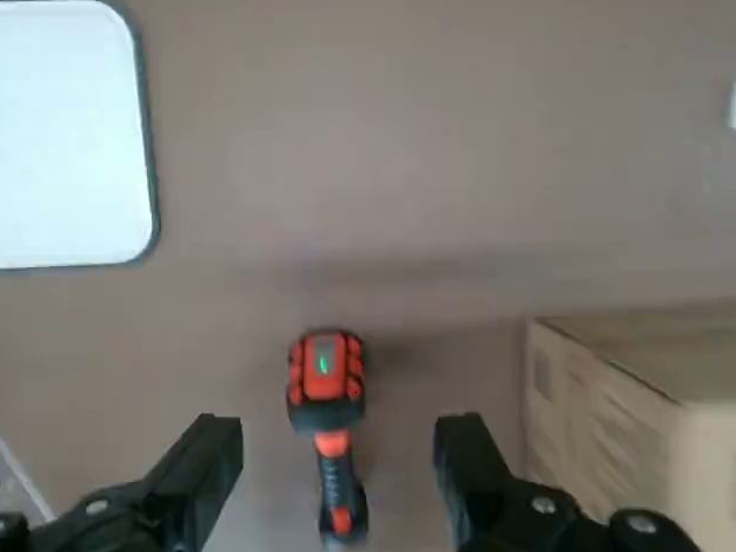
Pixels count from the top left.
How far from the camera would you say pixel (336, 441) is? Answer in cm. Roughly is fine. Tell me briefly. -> Looks like 39 centimeters.
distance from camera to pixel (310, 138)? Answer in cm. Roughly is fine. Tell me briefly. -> Maybe 43 centimeters.
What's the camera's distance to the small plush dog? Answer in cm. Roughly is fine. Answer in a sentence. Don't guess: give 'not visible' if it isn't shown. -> not visible
